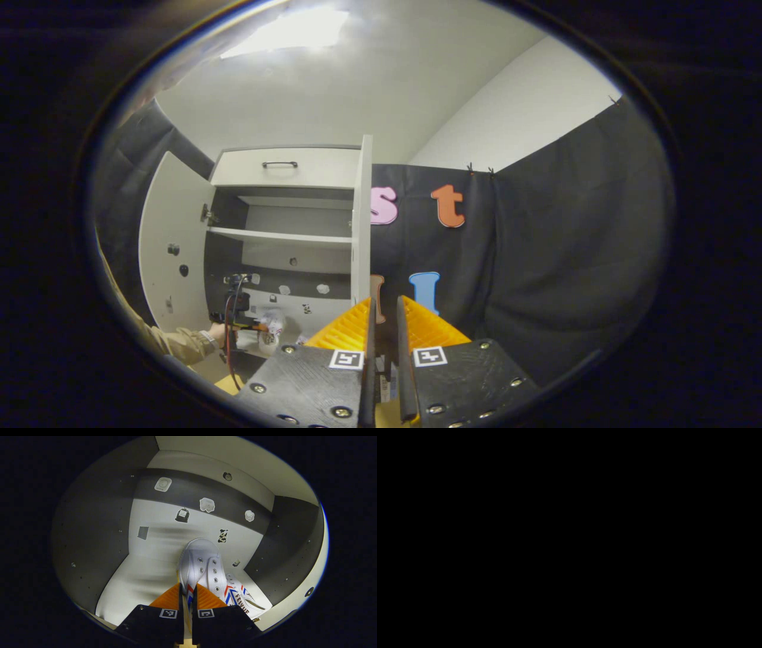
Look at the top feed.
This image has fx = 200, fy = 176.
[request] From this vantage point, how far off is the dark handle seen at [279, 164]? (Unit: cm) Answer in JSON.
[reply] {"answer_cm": 50.1}
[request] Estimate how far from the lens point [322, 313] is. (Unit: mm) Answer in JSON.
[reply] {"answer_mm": 622}
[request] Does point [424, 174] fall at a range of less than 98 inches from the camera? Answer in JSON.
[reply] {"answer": true}
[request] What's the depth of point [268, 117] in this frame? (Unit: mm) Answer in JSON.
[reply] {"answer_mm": 1555}
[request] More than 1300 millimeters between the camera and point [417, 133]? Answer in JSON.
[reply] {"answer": true}
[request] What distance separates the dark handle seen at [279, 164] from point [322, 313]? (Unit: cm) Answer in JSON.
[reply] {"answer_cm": 61.8}
